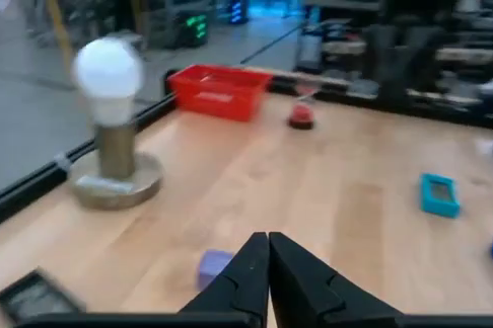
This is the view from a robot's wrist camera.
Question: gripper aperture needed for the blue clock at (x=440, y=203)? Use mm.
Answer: 39 millimeters.

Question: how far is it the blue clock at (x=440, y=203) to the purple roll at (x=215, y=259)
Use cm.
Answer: 26.4 centimeters.

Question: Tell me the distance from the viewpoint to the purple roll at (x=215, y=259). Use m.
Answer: 0.251 meters.

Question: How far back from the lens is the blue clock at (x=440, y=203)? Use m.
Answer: 0.356 meters.

